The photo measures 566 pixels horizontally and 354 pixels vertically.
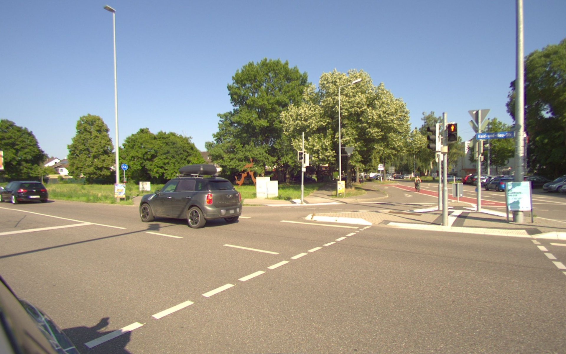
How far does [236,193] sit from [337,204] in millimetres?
11330

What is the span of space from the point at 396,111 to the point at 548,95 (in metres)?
38.7

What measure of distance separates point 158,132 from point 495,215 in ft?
188

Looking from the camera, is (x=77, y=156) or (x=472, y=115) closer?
(x=472, y=115)

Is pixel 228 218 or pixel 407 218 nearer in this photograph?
pixel 228 218

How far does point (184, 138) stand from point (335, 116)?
136 ft

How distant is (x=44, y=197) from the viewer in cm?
1803

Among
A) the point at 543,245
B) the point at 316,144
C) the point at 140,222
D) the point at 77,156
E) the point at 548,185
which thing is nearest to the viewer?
the point at 543,245

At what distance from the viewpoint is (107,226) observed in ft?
30.7

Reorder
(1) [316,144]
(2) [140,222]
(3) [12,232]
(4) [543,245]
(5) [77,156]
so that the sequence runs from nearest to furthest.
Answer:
(4) [543,245] → (3) [12,232] → (2) [140,222] → (1) [316,144] → (5) [77,156]

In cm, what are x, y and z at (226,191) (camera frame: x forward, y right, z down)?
(842, -150, 43)

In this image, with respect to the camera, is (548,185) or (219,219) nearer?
(219,219)

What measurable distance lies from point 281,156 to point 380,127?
26698mm

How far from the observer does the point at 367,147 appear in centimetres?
3218

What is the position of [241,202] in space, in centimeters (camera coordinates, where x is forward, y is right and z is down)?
(847, -107, 74)

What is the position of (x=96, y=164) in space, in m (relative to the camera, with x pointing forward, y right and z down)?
(61.33, -37.92, -2.43)

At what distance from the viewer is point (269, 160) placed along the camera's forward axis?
46260 mm

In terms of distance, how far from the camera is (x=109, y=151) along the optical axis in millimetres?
65898

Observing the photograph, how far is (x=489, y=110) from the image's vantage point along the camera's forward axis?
43.4ft

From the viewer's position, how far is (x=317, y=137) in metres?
27.4

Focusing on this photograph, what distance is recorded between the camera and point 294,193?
2507 cm

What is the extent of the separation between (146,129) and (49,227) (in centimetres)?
5603

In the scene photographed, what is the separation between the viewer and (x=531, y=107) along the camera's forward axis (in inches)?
1857
